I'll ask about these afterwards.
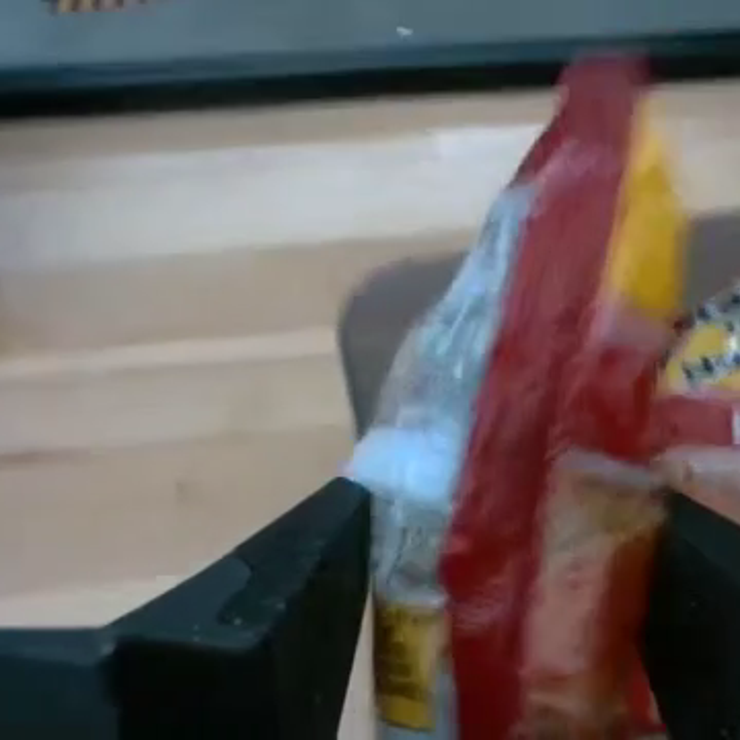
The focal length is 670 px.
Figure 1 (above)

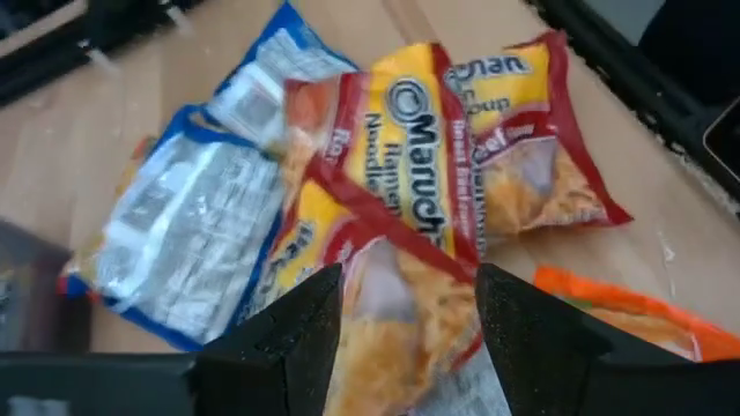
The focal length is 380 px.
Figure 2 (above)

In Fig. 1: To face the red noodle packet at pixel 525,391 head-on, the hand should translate 3 mm to the right and 24 mm up.
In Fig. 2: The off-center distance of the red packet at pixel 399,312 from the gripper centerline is 1 mm to the left.
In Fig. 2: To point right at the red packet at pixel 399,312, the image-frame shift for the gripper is down.
